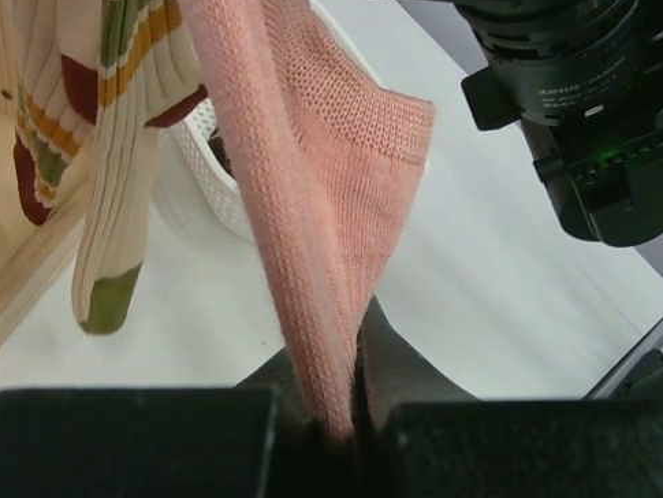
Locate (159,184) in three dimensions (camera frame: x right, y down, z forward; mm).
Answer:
(-166, -63, 519)

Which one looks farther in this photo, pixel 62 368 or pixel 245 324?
pixel 245 324

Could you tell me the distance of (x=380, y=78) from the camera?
76.0 cm

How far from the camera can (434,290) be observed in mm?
564

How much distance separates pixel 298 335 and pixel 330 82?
0.05 m

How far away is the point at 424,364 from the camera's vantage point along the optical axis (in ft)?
0.30

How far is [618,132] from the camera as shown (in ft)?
0.64

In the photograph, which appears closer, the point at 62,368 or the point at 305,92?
the point at 305,92

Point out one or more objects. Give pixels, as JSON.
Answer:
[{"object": "pale pink knitted sock", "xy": [305, 170]}]

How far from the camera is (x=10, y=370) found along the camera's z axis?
385 mm

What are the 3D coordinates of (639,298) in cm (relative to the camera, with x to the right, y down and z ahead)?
(40.0, 6.5, 67.9)

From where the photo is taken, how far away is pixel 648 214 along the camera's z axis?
209 mm

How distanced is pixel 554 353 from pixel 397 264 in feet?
0.65

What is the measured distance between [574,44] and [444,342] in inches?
15.91

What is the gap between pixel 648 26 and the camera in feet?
0.58

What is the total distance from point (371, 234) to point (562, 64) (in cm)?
10.7

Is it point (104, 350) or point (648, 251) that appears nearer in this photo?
point (104, 350)

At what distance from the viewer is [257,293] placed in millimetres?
489
